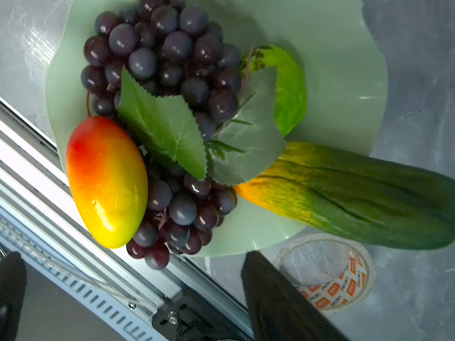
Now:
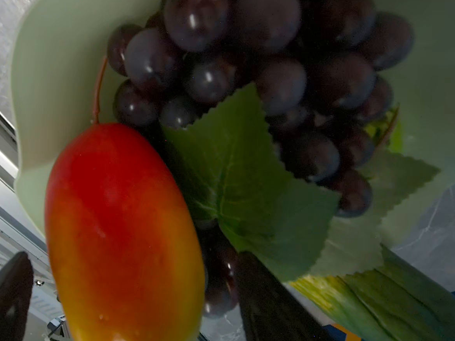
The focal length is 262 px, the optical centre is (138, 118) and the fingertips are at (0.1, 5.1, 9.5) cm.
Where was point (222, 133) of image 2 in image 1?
[129, 95]
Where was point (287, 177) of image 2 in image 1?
[153, 98]
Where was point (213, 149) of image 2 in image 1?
[132, 107]
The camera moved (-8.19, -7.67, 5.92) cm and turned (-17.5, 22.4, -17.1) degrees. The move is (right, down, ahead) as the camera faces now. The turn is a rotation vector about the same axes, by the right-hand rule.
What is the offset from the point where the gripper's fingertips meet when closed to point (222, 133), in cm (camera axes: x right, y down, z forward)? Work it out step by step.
Same point in image 1: (129, 95)
Lens distortion: small
Corrected for the turn = (129, 95) rotated by (17.5, -22.4, 17.1) degrees = (37, -16)
Shift in x = 37 - 222 = -185 px
Pixels from centre = 37 - 138 = -101 px
Depth = (focal length * move right - pixels from centre * move ahead) / shift = (262 * (-8.19) - (-101) * 5.92) / (-185) = (-2145.78 - (-597.92)) / (-185) = -1547.86 / (-185) = 8.4 cm
Right of the camera = (x - centre x) * depth / focal length = (222 - 138) * 8.4 / 262 = 2.7 cm
Down from the camera = (y - centre y) * depth / focal length = (133 - 118) * 8.4 / 262 = 0.5 cm
Offset = (right, down, depth) - fingertips = (2.7, 0.5, 8.4) - (0.1, 5.1, 9.5) = (2.6, -4.6, -1.1) cm
If I closed now, would that point be between the fingertips? no
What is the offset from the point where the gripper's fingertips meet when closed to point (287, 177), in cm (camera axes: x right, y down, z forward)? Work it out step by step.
Same point in image 1: (153, 98)
Lens distortion: small
Corrected for the turn = (153, 98) rotated by (17.5, -22.4, 17.1) degrees = (64, -1)
Shift in x = 64 - 287 = -223 px
Pixels from centre = 64 - 138 = -74 px
Depth = (focal length * move right - pixels from centre * move ahead) / shift = (262 * (-8.19) - (-74) * 5.92) / (-223) = (-2145.78 - (-438.08)) / (-223) = -1707.7 / (-223) = 7.7 cm
Right of the camera = (x - centre x) * depth / focal length = (287 - 138) * 7.7 / 262 = 4.4 cm
Down from the camera = (y - centre y) * depth / focal length = (177 - 118) * 7.7 / 262 = 1.7 cm
Offset = (right, down, depth) - fingertips = (4.4, 1.7, 7.7) - (0.1, 5.1, 9.5) = (4.3, -3.4, -1.8) cm
If I closed now, would that point be between the fingertips? no
